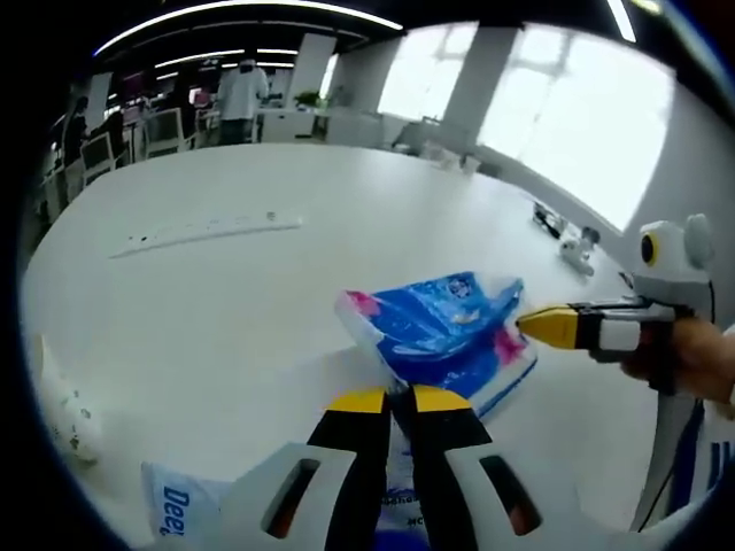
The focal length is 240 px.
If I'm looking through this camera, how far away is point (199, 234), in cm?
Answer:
I'd estimate 23.5 cm.
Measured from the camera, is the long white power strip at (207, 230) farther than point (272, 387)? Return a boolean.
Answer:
true
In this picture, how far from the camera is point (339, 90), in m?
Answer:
4.393 m.
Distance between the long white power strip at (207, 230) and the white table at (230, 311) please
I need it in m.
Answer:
Approximately 0.154 m.
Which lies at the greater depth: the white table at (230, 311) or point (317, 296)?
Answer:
Point (317, 296) is further.
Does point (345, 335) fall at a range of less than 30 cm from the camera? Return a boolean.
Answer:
true
